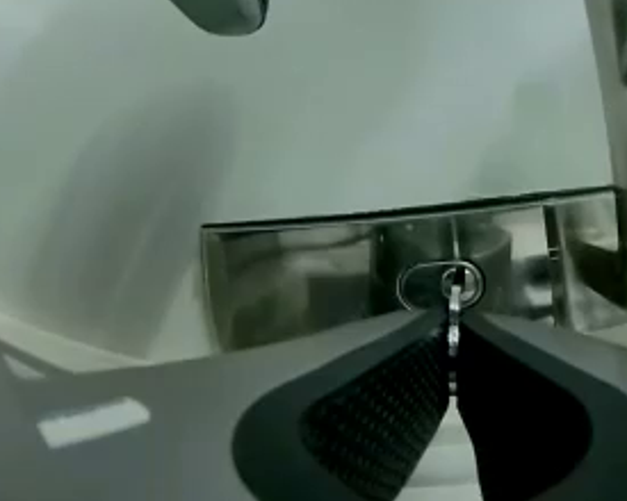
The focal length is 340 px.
> Is the separation between the lock plate located at (292,263) and the camera under 10 cm? Yes or no?
no
> What depth would a depth sensor at the camera report for the surface at (425,149), in centimeters? Reply in plain English.
The surface at (425,149) has a depth from the camera of 15.4 cm.
> Where along the depth axis is the surface at (197,162), counting from the camera, in centimeters? Reply in plain English.
From the lens, the surface at (197,162) is about 20.4 cm away.
> Which is farther away in this picture, the surface at (254,124) or the surface at (591,171)? Reply in plain English.
Measured from the camera, the farther of the surface at (254,124) and the surface at (591,171) is the surface at (254,124).
